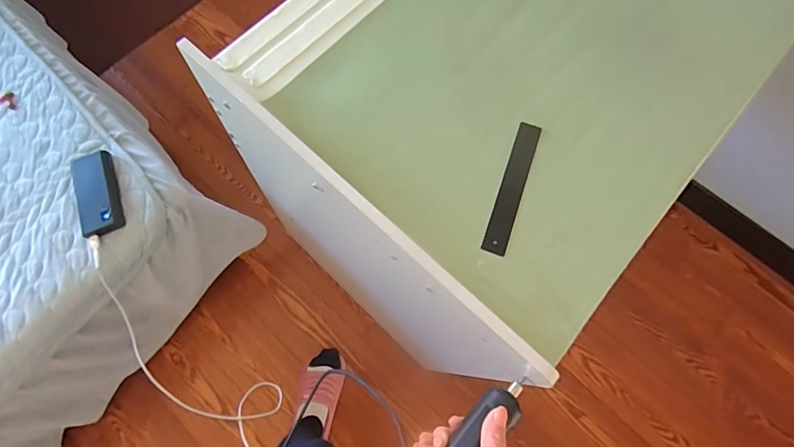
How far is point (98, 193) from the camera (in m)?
0.745
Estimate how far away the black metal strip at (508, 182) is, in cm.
47.5
